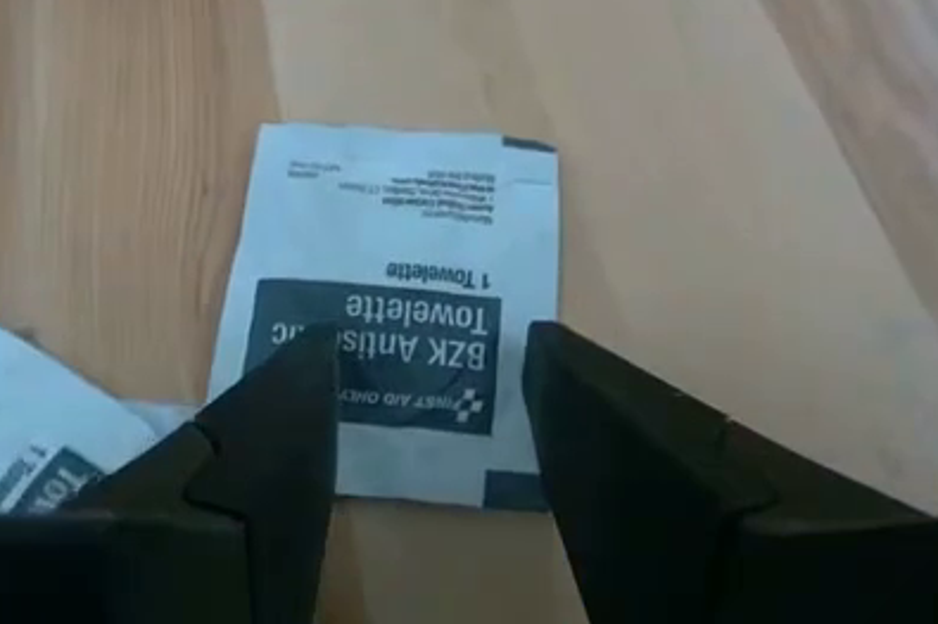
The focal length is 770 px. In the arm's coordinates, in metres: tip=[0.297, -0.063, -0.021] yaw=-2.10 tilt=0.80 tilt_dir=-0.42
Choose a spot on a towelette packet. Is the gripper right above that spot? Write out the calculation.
Towelette packet: pixel (393, 330)
Where the gripper would land: (439, 363)
Offset right in the picture ≈ -0.006 m
Offset up in the picture ≈ 0.003 m
Picture right, in the arm's axes = (cos(yaw), sin(yaw)) = (cos(-2.10), sin(-2.10)) = (-0.505, -0.863)
Picture up, in the arm's axes = (-sin(yaw), cos(yaw)) = (0.863, -0.505)
Move = offset right × picture right + offset up × picture up = -0.006 × (-0.505, -0.863) + 0.003 × (0.863, -0.505) = (0.006, 0.004) m
New position = tip + move = (0.297, -0.063) + (0.006, 0.004) = (0.303, -0.059) m
Distance to move = √(0.006² + 0.004²) = 0.007 m
Lined up (within 0.02 m)? 0.007 < 0.02, so yes
